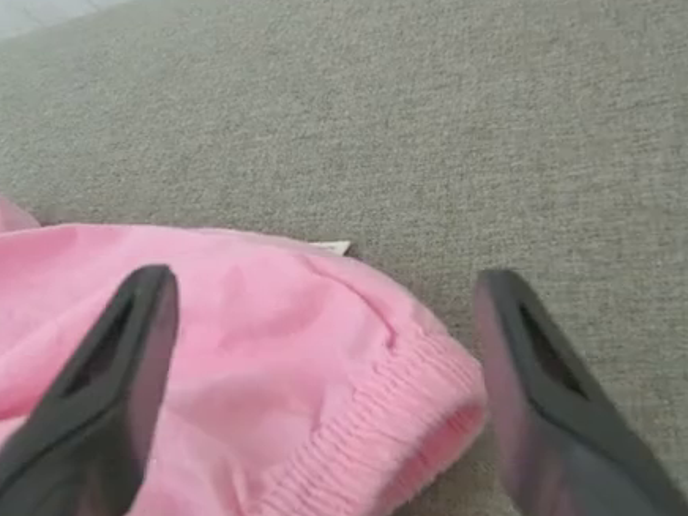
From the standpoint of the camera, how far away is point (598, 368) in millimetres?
175

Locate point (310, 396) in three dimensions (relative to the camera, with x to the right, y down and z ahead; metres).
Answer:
(-0.008, 0.029, 0.170)

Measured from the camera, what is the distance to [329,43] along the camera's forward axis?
305mm

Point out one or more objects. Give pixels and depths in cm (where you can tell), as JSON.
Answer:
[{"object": "small white tag", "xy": [332, 246]}, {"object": "gathered waistband", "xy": [333, 464], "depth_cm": 15.7}]

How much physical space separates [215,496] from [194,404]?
24 millimetres

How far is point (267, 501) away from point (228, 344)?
4.2 cm

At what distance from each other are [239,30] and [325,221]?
0.154 meters

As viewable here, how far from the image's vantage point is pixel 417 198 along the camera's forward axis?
0.737 ft

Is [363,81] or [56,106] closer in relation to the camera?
[363,81]

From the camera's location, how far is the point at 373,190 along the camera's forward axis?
23.5 centimetres

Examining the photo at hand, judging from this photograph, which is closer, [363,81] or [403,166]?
[403,166]

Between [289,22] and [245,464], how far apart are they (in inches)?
8.74

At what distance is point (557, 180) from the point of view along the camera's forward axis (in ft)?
0.689

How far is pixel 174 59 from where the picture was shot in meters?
0.351

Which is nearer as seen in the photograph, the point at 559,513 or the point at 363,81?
the point at 559,513

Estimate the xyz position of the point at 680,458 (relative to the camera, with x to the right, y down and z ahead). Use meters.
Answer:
(0.066, 0.039, 0.158)

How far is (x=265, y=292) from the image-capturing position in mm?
187

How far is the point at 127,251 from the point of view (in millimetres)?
228
